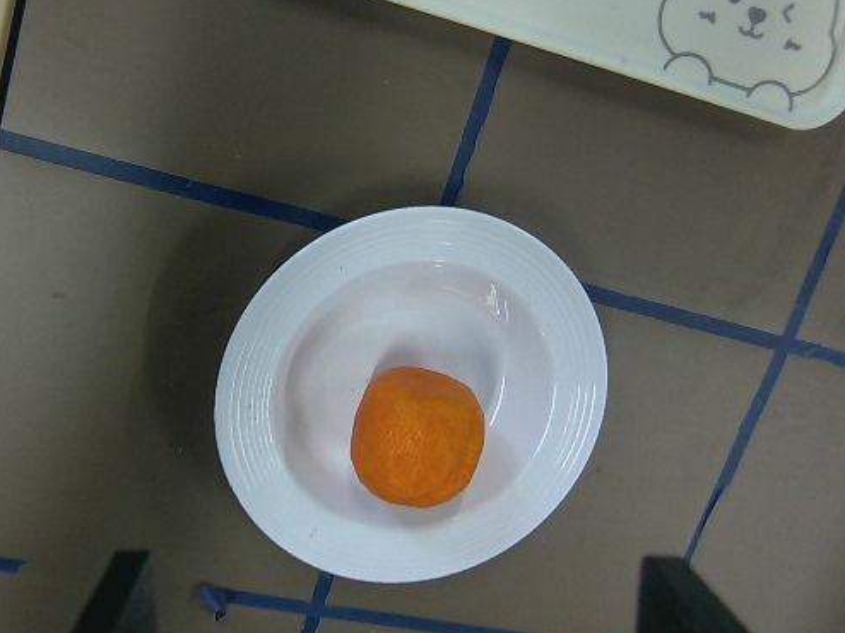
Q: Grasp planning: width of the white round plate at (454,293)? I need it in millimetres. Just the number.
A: 222
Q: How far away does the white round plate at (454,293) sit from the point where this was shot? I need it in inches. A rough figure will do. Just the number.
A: 17
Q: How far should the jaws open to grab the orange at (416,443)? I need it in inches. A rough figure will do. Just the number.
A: 3
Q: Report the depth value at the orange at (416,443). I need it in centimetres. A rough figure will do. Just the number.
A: 40
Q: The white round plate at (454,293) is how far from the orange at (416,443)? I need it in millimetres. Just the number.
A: 89
